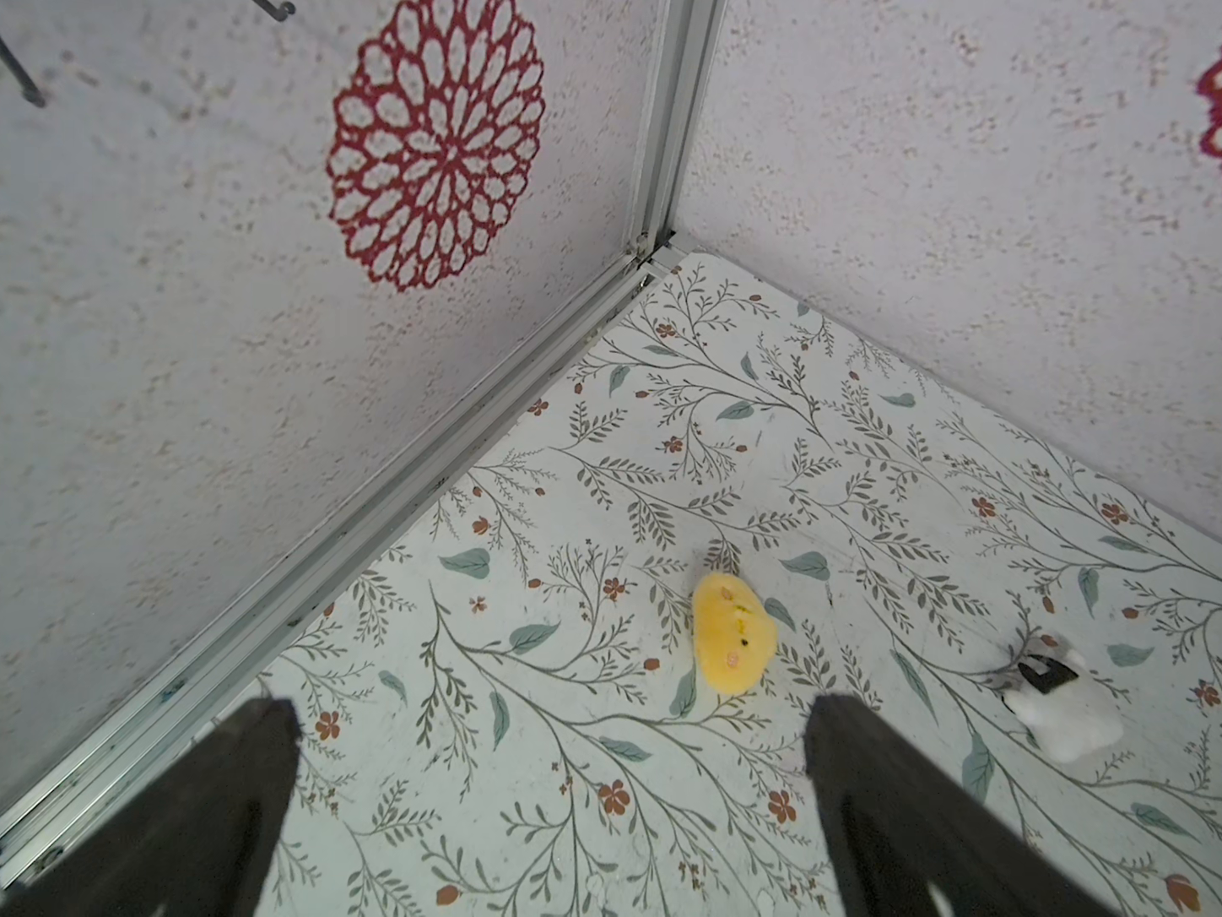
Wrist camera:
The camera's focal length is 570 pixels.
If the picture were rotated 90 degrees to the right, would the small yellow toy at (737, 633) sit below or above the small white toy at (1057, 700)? Above.
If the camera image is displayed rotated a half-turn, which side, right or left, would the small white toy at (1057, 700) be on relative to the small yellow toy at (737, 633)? Left.
